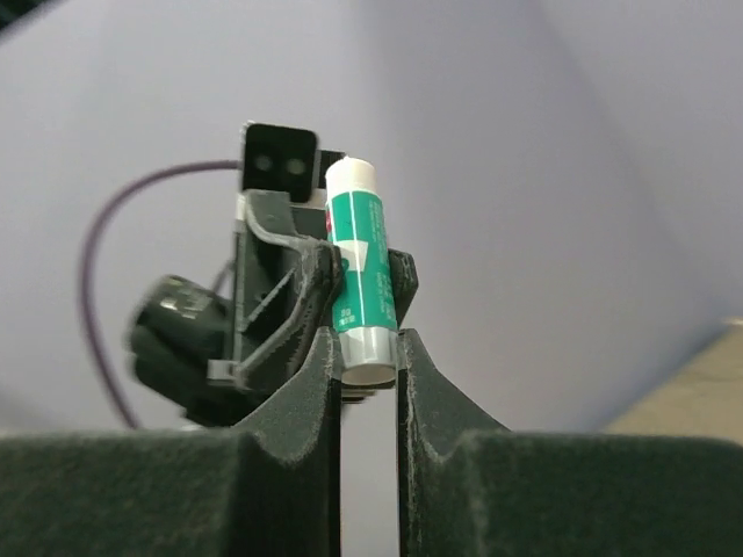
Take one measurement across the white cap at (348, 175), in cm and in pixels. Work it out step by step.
True size ≈ 1.7 cm
Opposite edges: (326, 178), (374, 173)
Size in pixels = √((374 - 326)² + (178 - 173)²) = 48 px
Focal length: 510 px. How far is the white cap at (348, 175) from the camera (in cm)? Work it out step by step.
Distance from the camera = focal length · true size / size in pixels = 510 · 1.7 / 48 = 18.1 cm
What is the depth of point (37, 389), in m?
0.701
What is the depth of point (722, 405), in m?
0.634
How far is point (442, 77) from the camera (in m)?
0.698
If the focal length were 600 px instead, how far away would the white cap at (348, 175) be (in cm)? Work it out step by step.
Distance from the camera = focal length · true size / size in pixels = 600 · 1.7 / 48 = 21.2 cm
